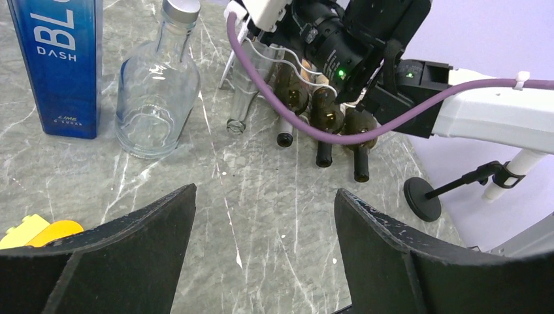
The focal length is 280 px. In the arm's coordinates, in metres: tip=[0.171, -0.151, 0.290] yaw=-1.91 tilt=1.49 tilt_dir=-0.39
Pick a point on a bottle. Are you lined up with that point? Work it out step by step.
Bottle: pixel (158, 74)
Where the gripper would land if lowered straight down: (160, 279)
Error right in the image ≈ -0.073 m
Error up in the image ≈ 0.182 m
Image right, in the arm's axes = (cos(yaw), sin(yaw)) = (cos(-1.91), sin(-1.91)) = (-0.333, -0.943)
Image up, in the arm's axes = (-sin(yaw), cos(yaw)) = (0.943, -0.333)
Move = error right × image right + error up × image up = -0.073 × (-0.333, -0.943) + 0.182 × (0.943, -0.333) = (0.196, 0.008) m
Target = tip + move = (0.171, -0.151) + (0.196, 0.008) = (0.367, -0.143) m
Distance to move = √(0.196² + 0.008²) = 0.196 m
Lined up (within 0.02 m)? 0.196 ≥ 0.02, so no
